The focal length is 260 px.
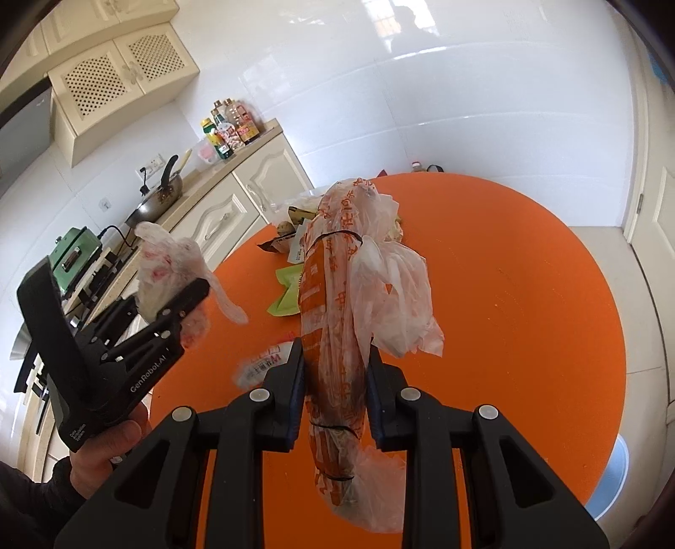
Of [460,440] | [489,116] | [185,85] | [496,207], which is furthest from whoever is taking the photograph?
[185,85]

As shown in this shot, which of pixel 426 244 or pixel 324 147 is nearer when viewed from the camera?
pixel 426 244

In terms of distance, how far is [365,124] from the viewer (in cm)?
99.2

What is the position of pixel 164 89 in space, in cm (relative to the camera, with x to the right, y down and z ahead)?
(-83.1, -94.5, 84.3)

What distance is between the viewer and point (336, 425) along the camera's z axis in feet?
0.301

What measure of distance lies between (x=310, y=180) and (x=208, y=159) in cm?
58.5

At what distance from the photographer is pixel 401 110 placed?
2.892 feet

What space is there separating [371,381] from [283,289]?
24.5 centimetres

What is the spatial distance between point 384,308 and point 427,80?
1.054 meters

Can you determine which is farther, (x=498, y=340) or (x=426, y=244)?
(x=426, y=244)

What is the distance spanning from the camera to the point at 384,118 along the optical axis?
3.080 feet

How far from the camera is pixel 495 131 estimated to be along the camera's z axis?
77.7 cm

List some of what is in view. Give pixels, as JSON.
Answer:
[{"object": "red-and-white wrapper", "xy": [265, 363]}, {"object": "green packet", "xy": [286, 292]}]

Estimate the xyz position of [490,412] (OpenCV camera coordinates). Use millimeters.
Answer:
(51, 43, 64)

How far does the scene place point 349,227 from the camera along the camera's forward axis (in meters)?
0.112

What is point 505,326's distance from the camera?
17.0 centimetres

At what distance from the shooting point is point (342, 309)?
10.0 centimetres

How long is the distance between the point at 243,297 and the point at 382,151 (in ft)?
3.285
